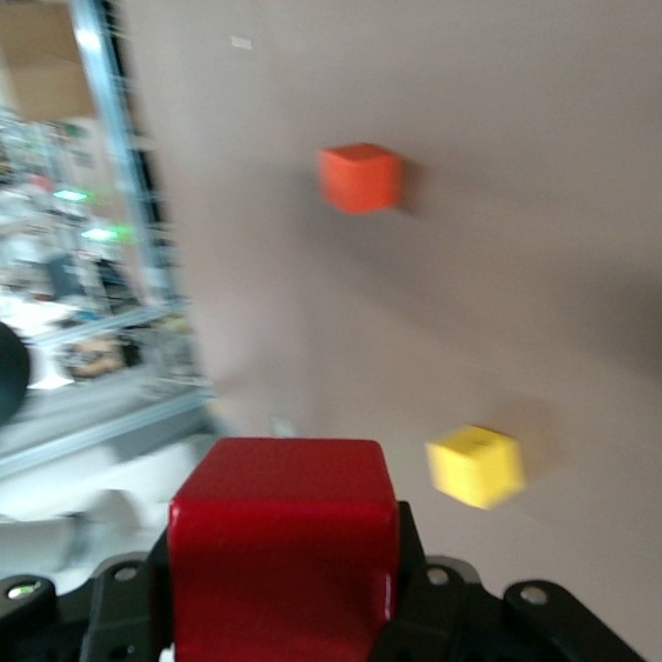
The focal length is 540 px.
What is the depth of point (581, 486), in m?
0.408
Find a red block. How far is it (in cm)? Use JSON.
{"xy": [283, 545], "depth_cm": 11.8}
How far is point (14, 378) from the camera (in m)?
0.306
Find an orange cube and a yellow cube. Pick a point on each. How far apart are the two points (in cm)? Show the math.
Orange cube: pixel (359, 178), depth ≈ 47.6 cm
Yellow cube: pixel (475, 466), depth ≈ 44.8 cm
Difference in the image plane ≈ 26.8 cm
Depth difference = 47.6 - 44.8 = 2.8 cm
Distance = √(difference in the image plane² + depth difference²) = √(26.8² + 2.8²) = 26.9 cm
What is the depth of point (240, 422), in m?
1.357
